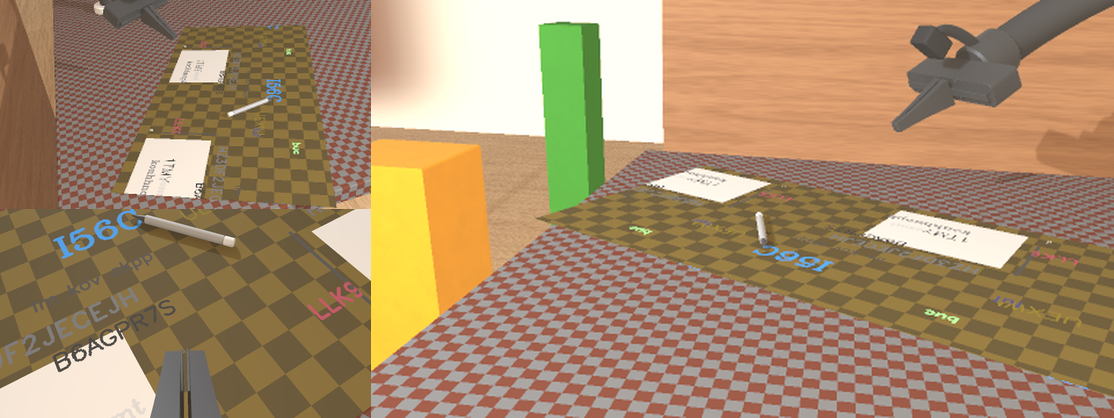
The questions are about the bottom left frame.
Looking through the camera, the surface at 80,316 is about 8.9 inches away.
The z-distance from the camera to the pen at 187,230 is 10.3 inches.
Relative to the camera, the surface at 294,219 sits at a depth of 10.8 inches.
